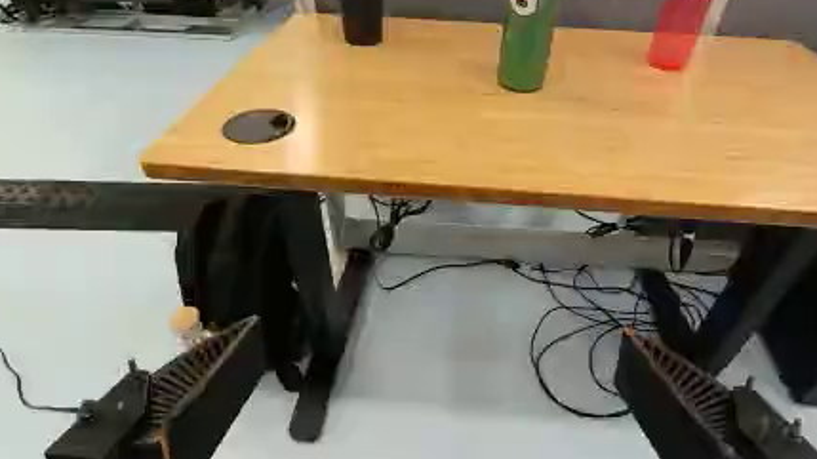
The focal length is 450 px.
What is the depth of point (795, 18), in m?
0.915
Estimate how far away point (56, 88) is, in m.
2.155
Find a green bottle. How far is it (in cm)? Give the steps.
Location: (528, 35)
Endpoints: (506, 1), (557, 9)
Apparent size = √((557 - 506)² + (9 - 1)²) = 52 px
True size ≈ 6.9 cm
Distance = focal length · true size / apparent size = 450 · 6.9 / 52 = 59.7 cm
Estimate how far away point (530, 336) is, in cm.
112.9
